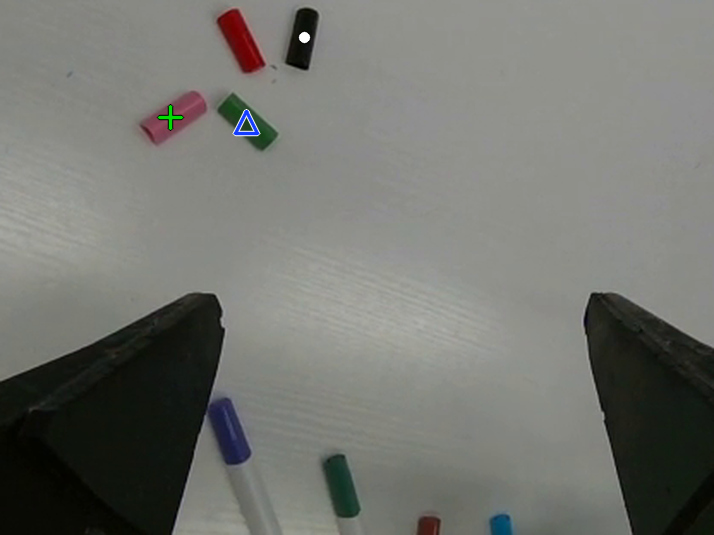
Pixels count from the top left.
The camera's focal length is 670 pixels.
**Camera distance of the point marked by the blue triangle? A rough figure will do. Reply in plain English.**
The depth at the point marked by the blue triangle is 33 cm.

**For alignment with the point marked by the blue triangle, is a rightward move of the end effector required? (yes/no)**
no

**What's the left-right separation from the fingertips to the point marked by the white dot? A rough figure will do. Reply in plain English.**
Measured sideways from the fingers, the position of the point marked by the white dot is 6 cm left.

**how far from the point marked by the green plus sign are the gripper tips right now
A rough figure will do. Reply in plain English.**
From the fingertips, the distance to the point marked by the green plus sign comes to 21 cm.

